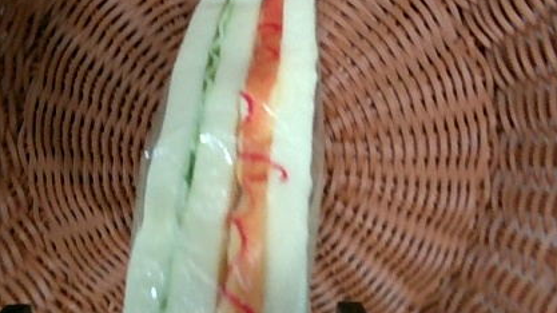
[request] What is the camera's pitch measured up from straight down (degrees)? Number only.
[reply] 12
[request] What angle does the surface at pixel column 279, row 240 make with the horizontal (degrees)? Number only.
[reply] 41
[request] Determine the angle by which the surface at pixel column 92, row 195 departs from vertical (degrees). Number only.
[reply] 85
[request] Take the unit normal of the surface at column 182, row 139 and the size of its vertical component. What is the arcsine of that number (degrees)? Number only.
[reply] 46
